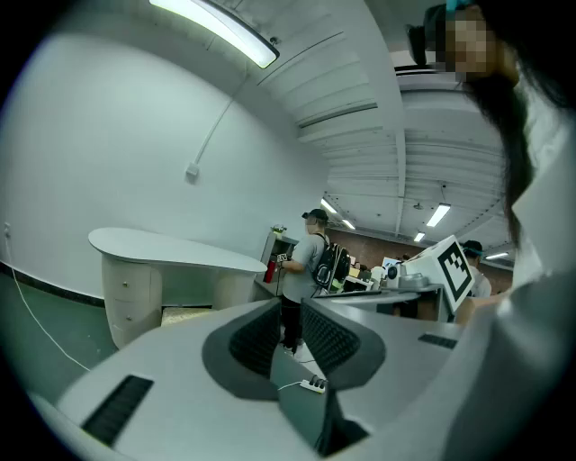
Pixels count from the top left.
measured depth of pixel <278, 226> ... 158 centimeters
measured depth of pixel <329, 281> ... 109 centimeters
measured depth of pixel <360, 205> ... 343 centimeters
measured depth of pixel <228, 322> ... 7 centimeters
